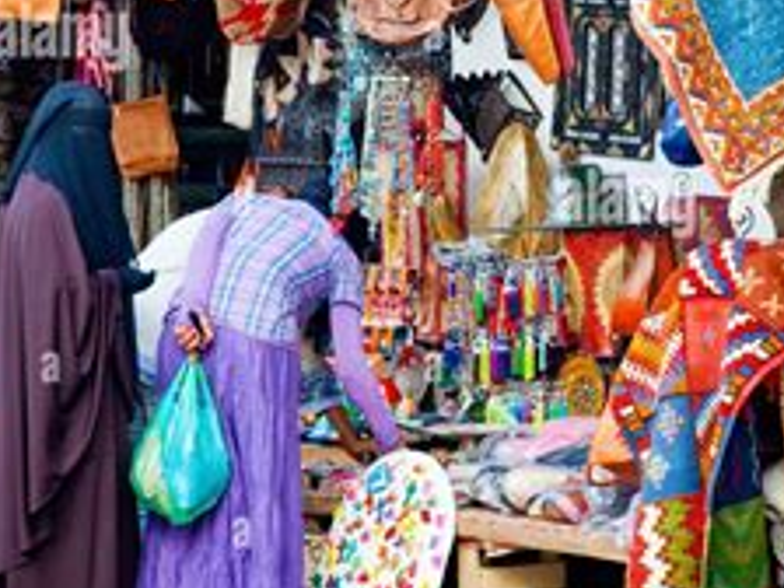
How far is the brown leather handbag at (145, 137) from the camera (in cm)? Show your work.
Endpoints: (146, 96), (146, 178)
True span ~ 30.1 cm
Span in the image = 178 - 96 = 82 px
Focal length ~ 3440 px
Distance = focal length * true span / span in the image = 3440 * 30.1 / 82 = 1262.7 cm
